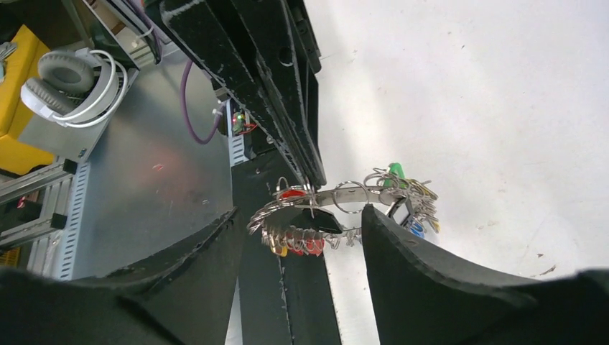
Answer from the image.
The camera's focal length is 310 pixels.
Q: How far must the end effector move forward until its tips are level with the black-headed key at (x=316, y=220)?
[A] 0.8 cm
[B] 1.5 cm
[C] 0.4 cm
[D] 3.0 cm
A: D
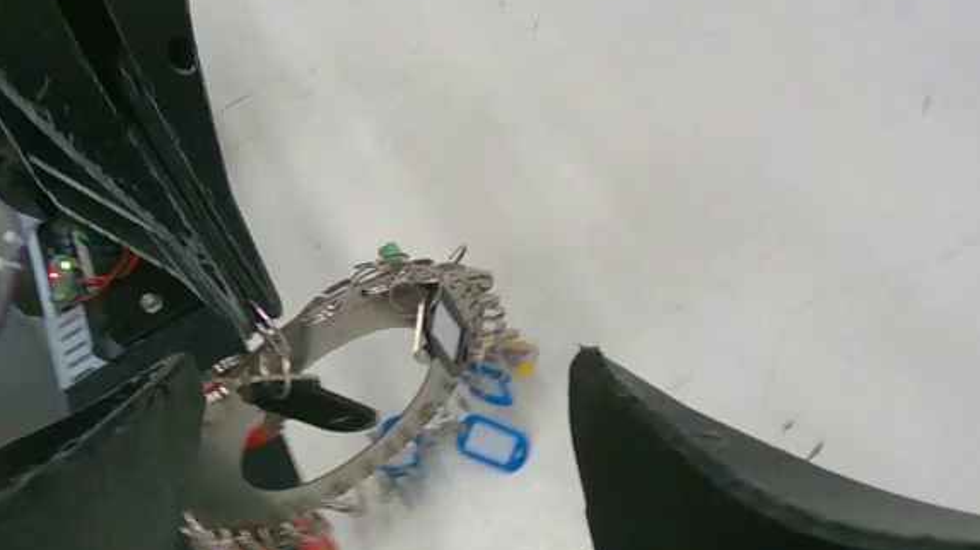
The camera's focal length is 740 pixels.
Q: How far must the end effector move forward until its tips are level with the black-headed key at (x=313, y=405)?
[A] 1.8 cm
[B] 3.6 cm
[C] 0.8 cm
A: B
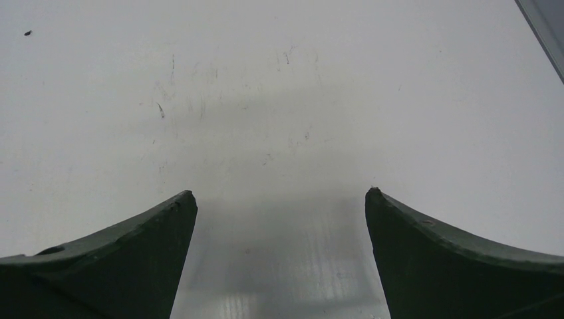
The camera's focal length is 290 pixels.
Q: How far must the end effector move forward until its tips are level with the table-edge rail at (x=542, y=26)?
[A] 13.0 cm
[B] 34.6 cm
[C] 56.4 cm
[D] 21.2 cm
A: A
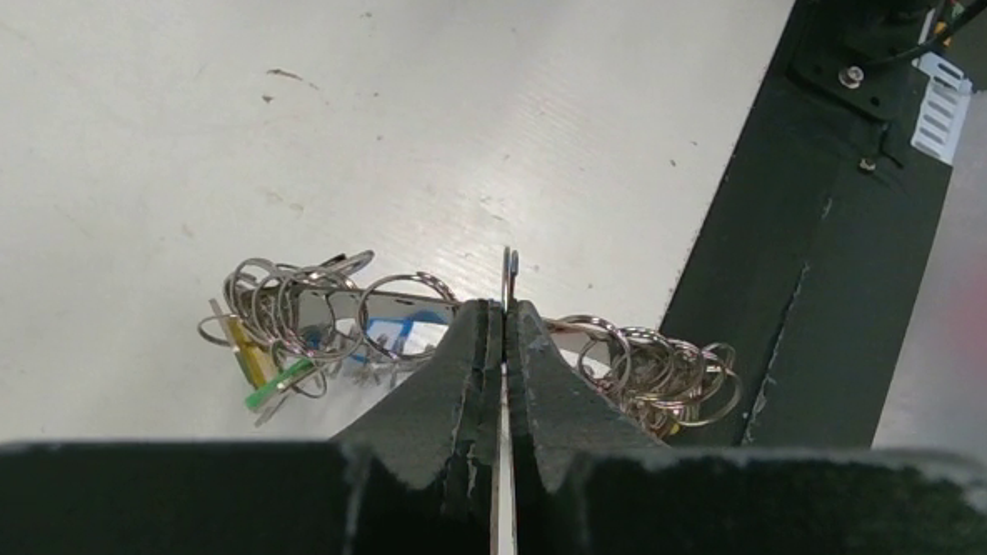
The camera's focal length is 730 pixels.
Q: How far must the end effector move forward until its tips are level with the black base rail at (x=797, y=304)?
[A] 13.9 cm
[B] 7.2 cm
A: A
